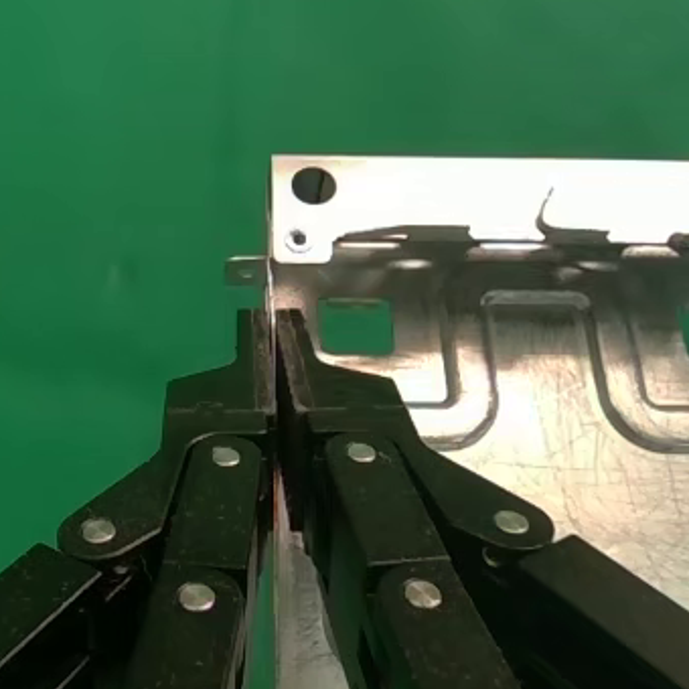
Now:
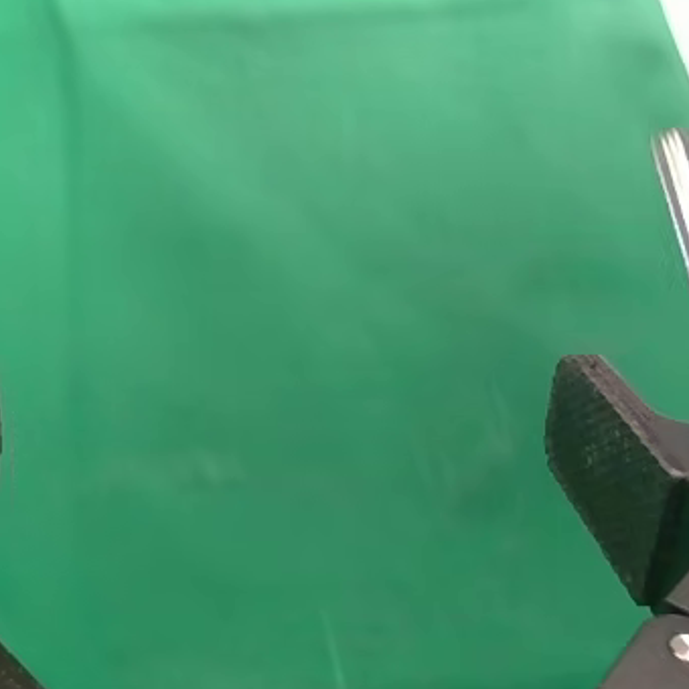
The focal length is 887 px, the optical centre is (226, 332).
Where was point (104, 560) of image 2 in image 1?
[214, 259]
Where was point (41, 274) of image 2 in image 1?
out of view
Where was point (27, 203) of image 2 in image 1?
out of view
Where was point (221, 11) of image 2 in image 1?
out of view
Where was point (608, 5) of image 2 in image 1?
out of view
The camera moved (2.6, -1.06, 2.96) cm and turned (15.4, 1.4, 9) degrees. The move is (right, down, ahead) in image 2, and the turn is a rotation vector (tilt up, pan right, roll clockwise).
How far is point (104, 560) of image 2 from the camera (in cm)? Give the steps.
Same point in image 1: (214, 259)
Lens distortion: small
Without the rotation = (214, 259) rotated by (-15.4, -1.4, -9) degrees = (199, 503)
Shift in x = 199 - 104 = 95 px
Pixels from centre = 199 - 226 = -27 px
Depth = (focal length * move right - pixels from centre * move ahead) / shift = (887 * 2.6 - (-27) * 2.96) / 95 = (2306.2 - (-79.92)) / 95 = 2386.12 / 95 = 25.1 cm
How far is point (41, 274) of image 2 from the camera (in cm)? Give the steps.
Same point in image 1: out of view, so can't triangulate
Estimated depth: about 28.2 cm
